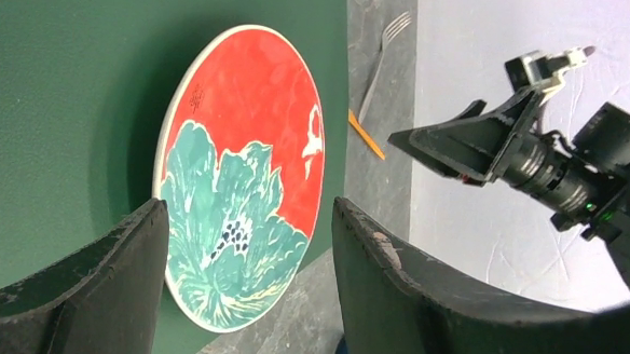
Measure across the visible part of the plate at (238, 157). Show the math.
Physical size ≈ 20.7 cm
Opposite edges: (221, 331), (255, 25)
Size in the image = √((255 - 221)² + (331 - 25)²) = 308 px
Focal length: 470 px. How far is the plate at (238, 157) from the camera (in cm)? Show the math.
Distance from the camera = focal length · physical size / size in the image = 470 · 20.7 / 308 = 31.6 cm
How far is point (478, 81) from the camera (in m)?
0.783
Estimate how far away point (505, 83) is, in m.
0.765
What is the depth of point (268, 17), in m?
0.382
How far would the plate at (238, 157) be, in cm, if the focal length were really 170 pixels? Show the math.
Distance from the camera = focal length · physical size / size in the image = 170 · 20.7 / 308 = 11.4 cm
